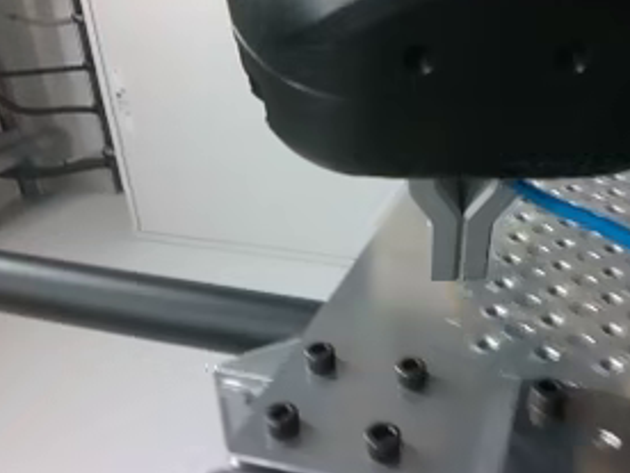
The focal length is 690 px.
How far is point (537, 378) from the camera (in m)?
0.218
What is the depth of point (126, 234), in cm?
177.4
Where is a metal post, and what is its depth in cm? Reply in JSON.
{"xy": [142, 305], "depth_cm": 31.3}
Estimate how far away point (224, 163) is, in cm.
159.0
